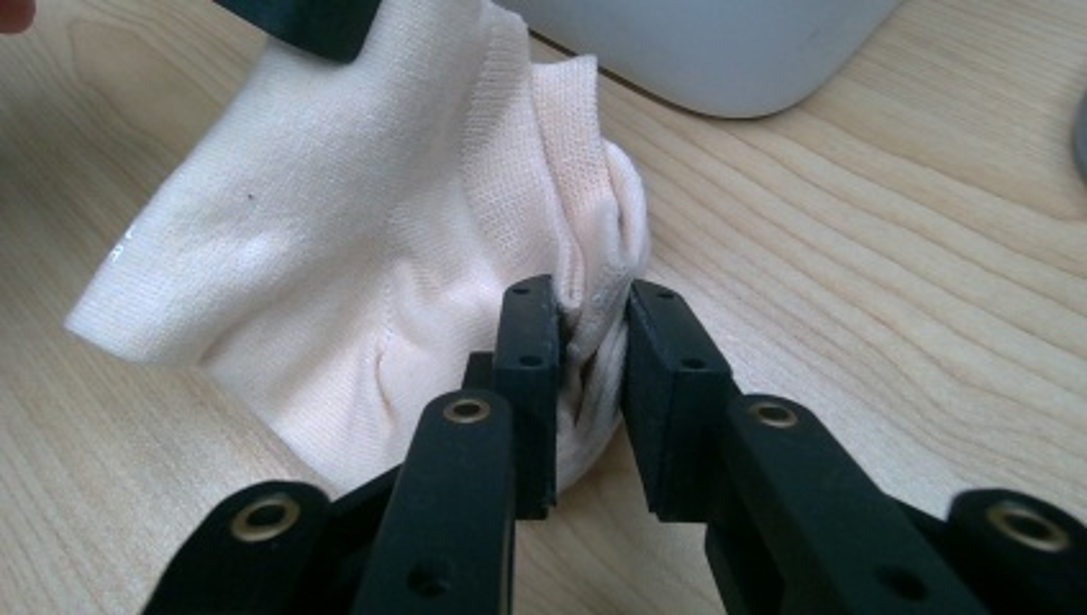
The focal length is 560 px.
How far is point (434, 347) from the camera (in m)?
0.099
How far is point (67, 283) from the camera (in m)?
0.135
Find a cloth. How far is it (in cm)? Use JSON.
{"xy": [406, 178], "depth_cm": 10.3}
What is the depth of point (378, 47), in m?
0.087
